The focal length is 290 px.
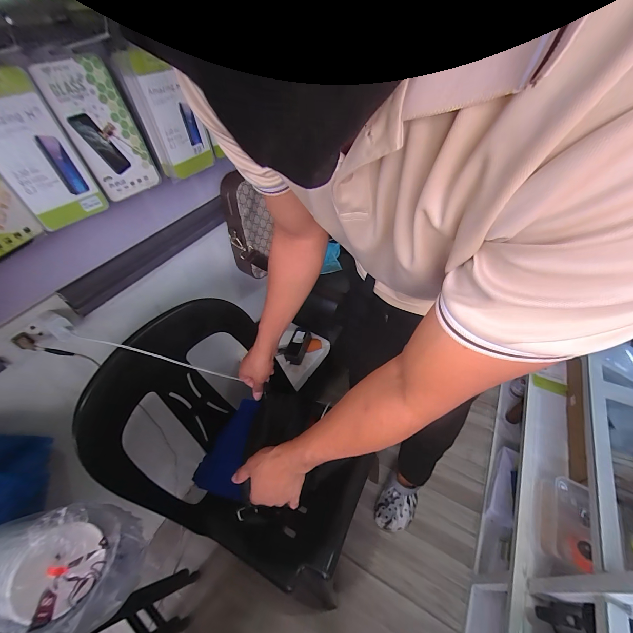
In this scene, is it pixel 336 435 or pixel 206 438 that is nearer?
pixel 336 435

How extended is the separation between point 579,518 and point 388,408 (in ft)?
2.254

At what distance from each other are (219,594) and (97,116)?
1.142 metres

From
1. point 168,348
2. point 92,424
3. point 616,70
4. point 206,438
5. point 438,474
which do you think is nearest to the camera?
point 616,70

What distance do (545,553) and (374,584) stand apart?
471 mm

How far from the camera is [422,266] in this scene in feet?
0.806

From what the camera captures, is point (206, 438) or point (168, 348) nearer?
point (168, 348)

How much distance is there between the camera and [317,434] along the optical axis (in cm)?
38.6

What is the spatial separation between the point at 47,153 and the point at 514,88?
1.647ft

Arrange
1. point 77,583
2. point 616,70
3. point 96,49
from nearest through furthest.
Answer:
point 616,70 < point 77,583 < point 96,49

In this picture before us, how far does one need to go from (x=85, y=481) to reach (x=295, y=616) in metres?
0.665

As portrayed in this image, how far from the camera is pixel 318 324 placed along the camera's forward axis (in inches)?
42.63

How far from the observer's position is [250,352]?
23.25 inches

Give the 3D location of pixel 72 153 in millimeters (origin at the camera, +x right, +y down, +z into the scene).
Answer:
(-327, -218, 384)

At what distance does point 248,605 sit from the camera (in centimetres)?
81.4

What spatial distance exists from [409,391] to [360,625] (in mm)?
904

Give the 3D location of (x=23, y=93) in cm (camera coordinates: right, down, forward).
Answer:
(-33.9, -25.8, 33.3)

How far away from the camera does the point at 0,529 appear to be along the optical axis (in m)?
0.342

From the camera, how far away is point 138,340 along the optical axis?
1.698 feet

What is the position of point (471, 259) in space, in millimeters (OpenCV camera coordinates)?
(102, -37, 189)

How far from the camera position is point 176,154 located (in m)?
0.477

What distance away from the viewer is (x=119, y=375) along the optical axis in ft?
1.623

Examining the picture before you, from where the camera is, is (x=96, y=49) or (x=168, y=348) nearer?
(x=96, y=49)
